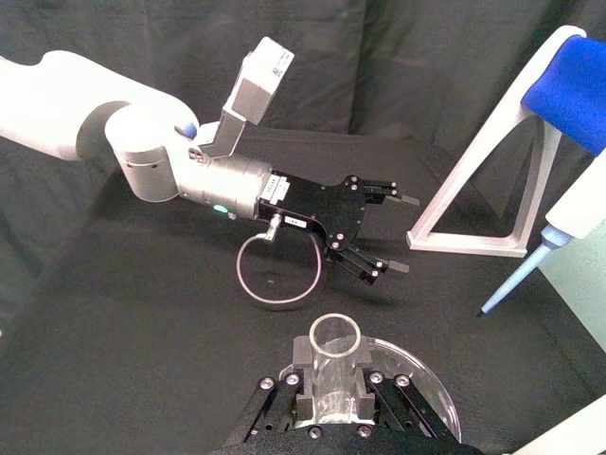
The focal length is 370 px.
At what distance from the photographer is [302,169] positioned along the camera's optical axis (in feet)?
2.110

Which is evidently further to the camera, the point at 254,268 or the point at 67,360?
the point at 254,268

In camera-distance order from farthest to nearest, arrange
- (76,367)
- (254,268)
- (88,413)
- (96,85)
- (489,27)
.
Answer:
1. (489,27)
2. (254,268)
3. (96,85)
4. (76,367)
5. (88,413)

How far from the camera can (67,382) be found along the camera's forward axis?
310mm

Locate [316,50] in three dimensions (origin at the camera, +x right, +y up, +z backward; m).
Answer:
(0.026, 0.321, -0.671)

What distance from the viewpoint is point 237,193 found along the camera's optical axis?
1.128 ft

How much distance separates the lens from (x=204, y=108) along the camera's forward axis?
74.5 cm

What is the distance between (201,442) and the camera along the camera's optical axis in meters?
0.286

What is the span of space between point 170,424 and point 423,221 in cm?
36.4

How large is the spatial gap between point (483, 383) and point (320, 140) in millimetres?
517

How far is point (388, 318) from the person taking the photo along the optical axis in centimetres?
40.6

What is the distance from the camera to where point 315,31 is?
0.651 meters

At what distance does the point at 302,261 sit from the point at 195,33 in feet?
1.553

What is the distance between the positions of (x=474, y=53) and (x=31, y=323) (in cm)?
77.5

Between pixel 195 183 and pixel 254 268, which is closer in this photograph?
pixel 195 183

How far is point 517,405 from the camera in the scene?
0.342 m

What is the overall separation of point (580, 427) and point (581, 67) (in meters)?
0.287

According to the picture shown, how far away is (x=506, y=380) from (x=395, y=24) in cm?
59.3

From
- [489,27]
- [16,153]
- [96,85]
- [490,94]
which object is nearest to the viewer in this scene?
[96,85]

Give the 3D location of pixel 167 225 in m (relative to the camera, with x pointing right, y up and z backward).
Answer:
(-0.175, 0.004, -0.482)

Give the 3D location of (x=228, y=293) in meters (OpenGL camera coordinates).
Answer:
(-0.080, -0.071, -0.404)

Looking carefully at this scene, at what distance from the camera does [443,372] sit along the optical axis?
0.362 meters

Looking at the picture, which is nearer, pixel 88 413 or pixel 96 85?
pixel 88 413
